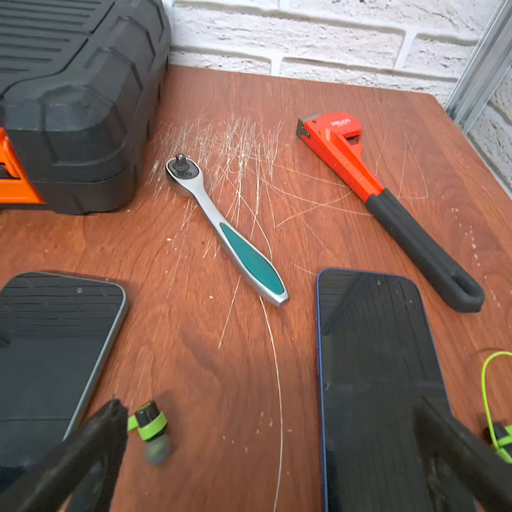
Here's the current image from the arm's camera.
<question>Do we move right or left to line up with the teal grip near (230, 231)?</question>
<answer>Should be left.</answer>
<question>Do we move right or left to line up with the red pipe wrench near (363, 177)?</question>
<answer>Should be right.</answer>
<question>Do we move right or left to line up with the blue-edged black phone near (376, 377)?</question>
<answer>Should be right.</answer>
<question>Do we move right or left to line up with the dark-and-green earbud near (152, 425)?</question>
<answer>Should be left.</answer>
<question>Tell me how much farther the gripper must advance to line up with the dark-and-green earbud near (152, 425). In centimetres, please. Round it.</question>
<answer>I'd say 2 centimetres.</answer>
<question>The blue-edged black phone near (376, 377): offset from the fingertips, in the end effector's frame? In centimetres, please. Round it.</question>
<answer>It's 6 centimetres right, 4 centimetres down and 5 centimetres forward.</answer>
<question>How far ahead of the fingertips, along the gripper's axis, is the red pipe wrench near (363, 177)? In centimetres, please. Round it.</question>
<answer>About 19 centimetres.</answer>
